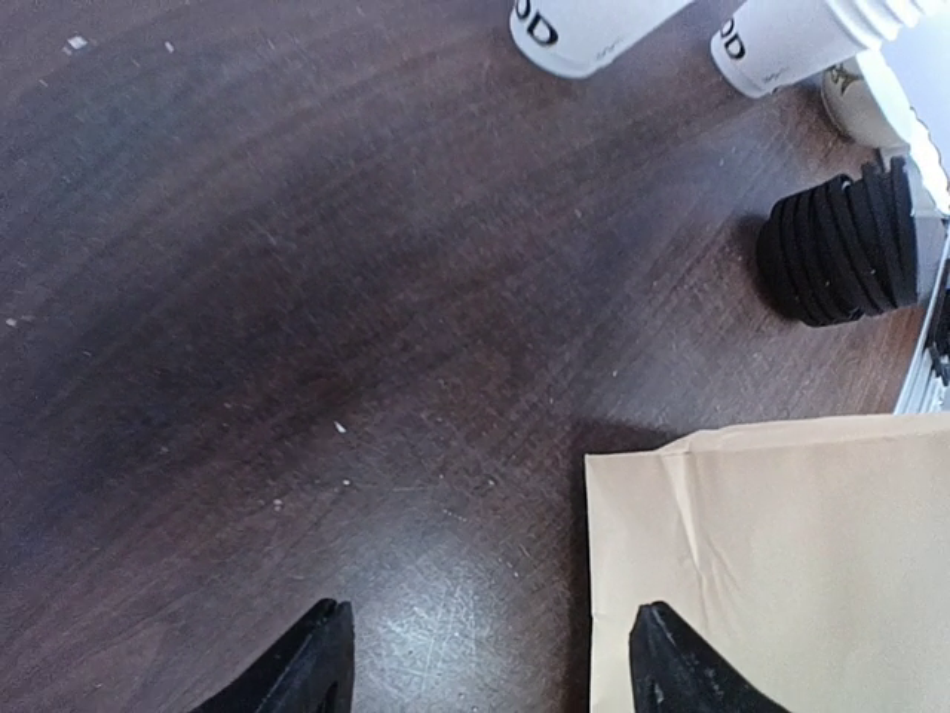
the white cup near (572,37) left or right of hand = right
vertical error from the tool axis to the white cup near (572,37), wrist view (meters; positive means down) = -0.153
the white cup near (572,37) along-axis offset from the gripper tips (meters) = 0.199
